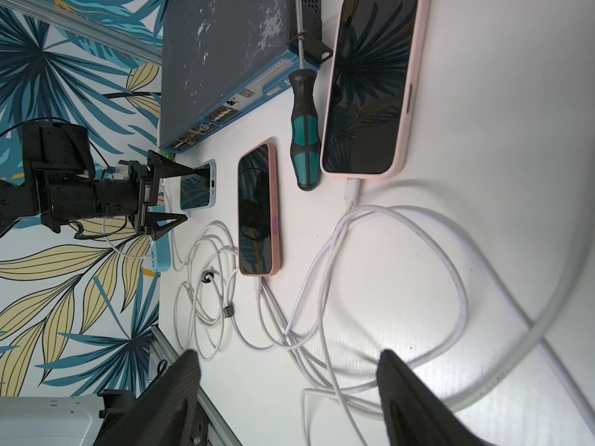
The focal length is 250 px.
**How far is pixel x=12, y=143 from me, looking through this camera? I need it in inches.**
20.3 in

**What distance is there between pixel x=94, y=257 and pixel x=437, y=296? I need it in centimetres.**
76.5 cm

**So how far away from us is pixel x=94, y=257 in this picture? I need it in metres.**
0.623 m

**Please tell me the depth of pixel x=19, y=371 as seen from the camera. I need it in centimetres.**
54.0 cm

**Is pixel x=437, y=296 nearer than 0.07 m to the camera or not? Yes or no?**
no

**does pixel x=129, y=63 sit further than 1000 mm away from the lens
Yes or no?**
no

